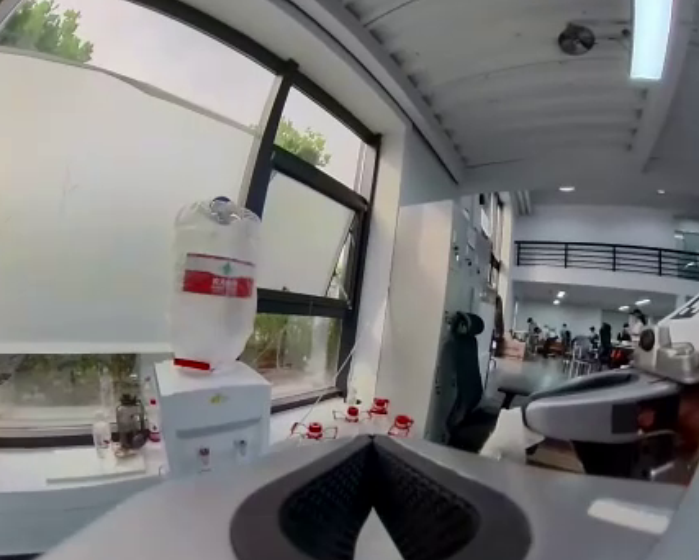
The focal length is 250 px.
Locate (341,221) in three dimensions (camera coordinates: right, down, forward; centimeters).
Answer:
(-6.6, -45.1, 192.1)

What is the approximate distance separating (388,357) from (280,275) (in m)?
0.891

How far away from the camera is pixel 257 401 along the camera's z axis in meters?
0.634

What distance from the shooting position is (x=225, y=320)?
0.618 metres

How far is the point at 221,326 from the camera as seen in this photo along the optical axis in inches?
24.08

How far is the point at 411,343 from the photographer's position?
1510 millimetres

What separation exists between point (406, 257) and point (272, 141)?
109.2 centimetres

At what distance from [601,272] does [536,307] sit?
200.3cm

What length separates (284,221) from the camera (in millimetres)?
1526

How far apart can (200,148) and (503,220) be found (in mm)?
6885

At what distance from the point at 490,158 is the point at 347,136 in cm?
165.8

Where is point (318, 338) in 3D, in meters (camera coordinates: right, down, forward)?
(-0.241, 0.437, 1.835)

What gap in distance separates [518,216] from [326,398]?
7.483m

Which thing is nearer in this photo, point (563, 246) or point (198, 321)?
point (198, 321)

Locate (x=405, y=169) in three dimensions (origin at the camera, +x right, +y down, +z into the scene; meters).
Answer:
(0.423, -0.883, 1.876)

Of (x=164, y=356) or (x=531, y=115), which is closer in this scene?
(x=164, y=356)

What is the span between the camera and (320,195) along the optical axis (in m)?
1.735

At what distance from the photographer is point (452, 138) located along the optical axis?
231.0cm

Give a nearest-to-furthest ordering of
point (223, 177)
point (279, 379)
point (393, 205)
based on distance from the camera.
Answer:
1. point (223, 177)
2. point (279, 379)
3. point (393, 205)

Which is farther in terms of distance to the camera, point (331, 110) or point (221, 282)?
point (331, 110)

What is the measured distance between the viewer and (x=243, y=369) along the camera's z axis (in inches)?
29.37

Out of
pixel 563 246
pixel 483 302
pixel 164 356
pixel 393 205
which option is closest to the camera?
pixel 164 356

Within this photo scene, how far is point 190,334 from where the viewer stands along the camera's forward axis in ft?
1.904
